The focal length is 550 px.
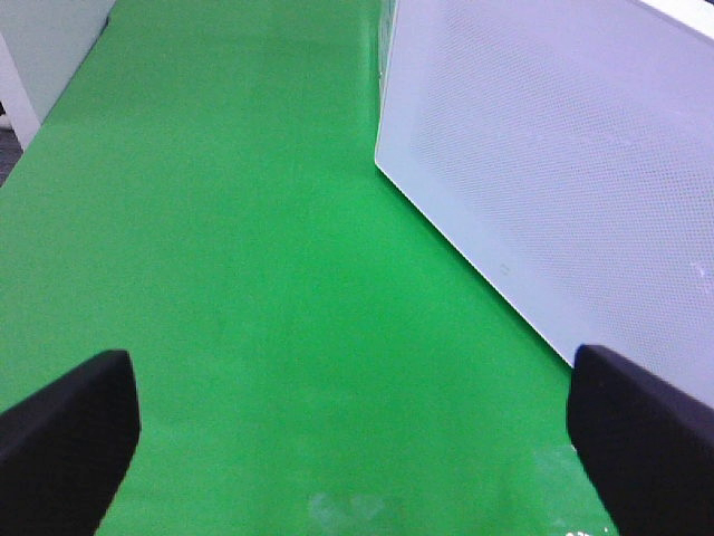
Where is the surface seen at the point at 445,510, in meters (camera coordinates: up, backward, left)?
(-0.163, -0.338, -0.055)

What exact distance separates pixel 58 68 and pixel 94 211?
206mm

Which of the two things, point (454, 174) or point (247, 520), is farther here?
point (454, 174)

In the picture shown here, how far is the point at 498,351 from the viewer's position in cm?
41.5

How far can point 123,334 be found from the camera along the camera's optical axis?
405mm

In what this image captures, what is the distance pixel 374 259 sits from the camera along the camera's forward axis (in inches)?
18.41

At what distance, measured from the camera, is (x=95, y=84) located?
60.9 cm

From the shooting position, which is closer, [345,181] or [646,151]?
[646,151]

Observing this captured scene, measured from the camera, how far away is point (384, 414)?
1.234ft

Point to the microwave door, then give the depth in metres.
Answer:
[558, 166], 0.345 metres

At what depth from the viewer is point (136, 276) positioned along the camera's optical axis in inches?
17.34

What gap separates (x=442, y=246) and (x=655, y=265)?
19.3 centimetres

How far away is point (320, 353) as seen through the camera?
15.93 inches

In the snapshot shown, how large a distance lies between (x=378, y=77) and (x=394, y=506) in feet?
1.562

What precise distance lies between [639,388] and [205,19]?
737 millimetres

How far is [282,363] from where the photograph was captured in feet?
1.303

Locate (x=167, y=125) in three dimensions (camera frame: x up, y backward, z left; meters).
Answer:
(0.121, -0.570, 0.192)

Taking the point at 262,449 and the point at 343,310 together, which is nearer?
the point at 262,449
